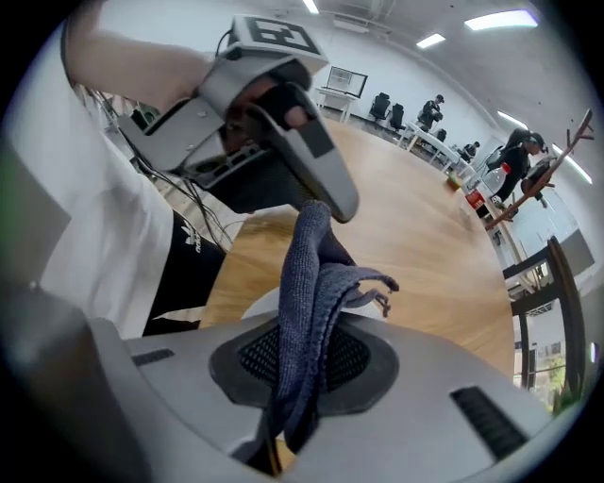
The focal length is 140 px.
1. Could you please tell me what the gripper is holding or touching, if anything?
The gripper is holding a dark bluish-purple knitted cloth.
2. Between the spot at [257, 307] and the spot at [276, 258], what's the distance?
5.3 centimetres.
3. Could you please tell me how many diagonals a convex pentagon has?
A convex pentagon has five diagonals.
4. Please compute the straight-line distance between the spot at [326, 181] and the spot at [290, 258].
5.4 centimetres.
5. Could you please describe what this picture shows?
A wide-angle view from a grey gripper shows a dark cloth above a wooden table, with another gripper device on a person's hand nearby and people working in a bright room behind.
